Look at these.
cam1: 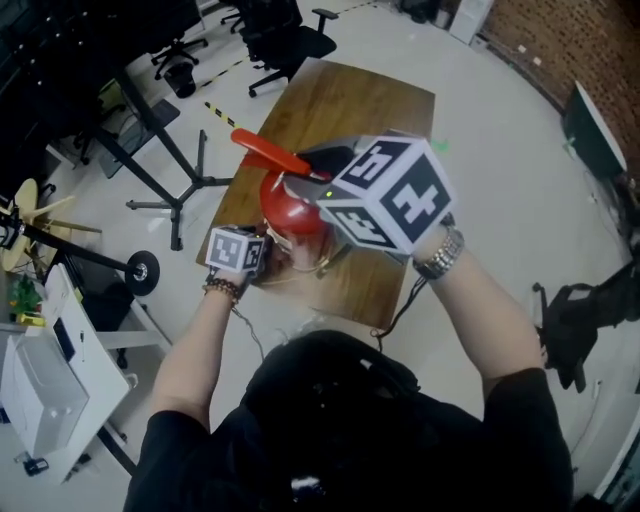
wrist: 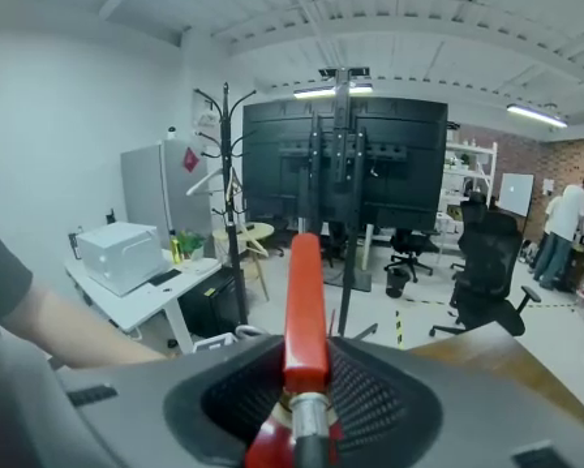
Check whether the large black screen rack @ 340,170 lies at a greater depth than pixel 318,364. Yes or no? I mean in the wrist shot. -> yes
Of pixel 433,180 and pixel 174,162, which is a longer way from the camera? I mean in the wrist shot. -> pixel 174,162
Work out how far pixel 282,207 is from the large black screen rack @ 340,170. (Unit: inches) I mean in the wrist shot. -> 17 inches
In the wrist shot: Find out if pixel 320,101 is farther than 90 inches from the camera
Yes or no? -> no
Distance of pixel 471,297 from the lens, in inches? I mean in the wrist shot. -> 44 inches
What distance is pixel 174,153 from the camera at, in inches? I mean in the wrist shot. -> 49 inches
